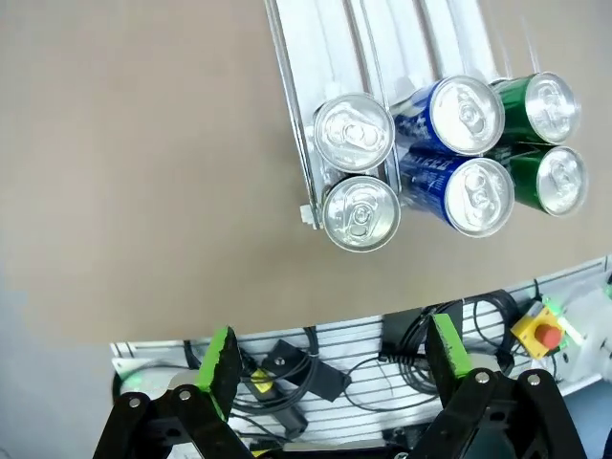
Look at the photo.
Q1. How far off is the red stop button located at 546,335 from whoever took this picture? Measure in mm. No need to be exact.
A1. Roughly 458 mm.

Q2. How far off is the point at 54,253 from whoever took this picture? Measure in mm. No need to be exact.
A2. Roughly 373 mm.

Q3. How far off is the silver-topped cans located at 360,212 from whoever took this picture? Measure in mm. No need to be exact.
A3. Roughly 226 mm.

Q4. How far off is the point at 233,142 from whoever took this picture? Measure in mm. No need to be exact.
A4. Roughly 336 mm.

